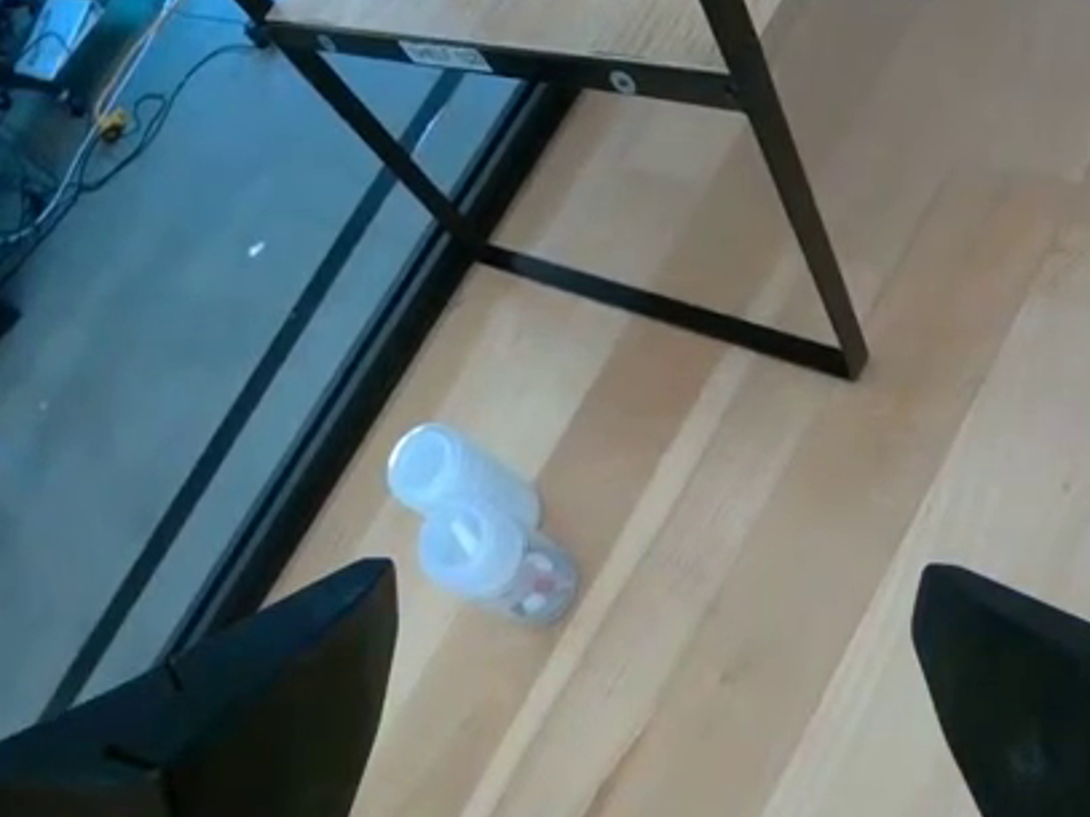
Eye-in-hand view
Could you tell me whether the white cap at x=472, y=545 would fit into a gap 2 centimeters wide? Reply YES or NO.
NO

